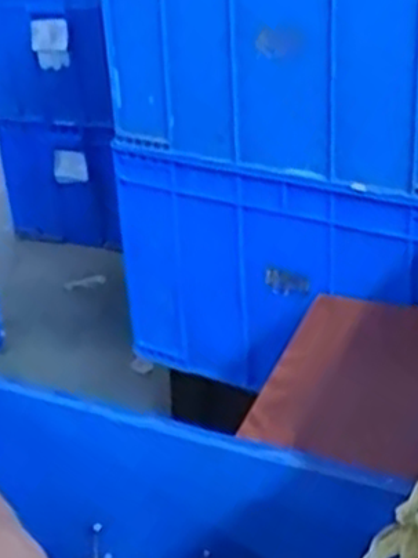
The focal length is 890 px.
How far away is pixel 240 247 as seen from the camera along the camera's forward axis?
47.04 inches

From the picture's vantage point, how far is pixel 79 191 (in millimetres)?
2334

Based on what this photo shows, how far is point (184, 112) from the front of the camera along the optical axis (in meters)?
1.168

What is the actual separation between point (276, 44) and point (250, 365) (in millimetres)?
450

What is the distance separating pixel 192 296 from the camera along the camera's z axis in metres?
1.275

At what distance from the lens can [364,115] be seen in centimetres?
104.0

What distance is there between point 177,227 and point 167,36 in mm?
256

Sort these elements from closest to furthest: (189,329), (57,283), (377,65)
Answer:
(377,65) → (189,329) → (57,283)

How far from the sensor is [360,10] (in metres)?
1.014

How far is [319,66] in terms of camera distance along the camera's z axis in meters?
1.034

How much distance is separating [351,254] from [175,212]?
0.264 m

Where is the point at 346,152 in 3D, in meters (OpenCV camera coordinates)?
(0.165, -0.151, 1.057)

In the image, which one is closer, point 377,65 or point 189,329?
point 377,65

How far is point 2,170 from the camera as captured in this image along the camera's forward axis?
2.479 m

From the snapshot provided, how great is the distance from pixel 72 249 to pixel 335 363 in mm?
1519

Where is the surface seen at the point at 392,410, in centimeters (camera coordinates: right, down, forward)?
(18.7, 13.5, 90.1)

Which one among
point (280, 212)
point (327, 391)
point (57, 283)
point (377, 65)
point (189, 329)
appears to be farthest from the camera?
point (57, 283)

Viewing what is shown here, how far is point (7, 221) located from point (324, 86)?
1601mm

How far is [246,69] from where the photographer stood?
1.088 meters

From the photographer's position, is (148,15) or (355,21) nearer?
(355,21)

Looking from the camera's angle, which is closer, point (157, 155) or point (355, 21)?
point (355, 21)

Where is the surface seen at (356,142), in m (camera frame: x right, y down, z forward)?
(0.175, -0.162, 1.052)

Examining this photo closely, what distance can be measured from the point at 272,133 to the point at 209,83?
0.105 metres
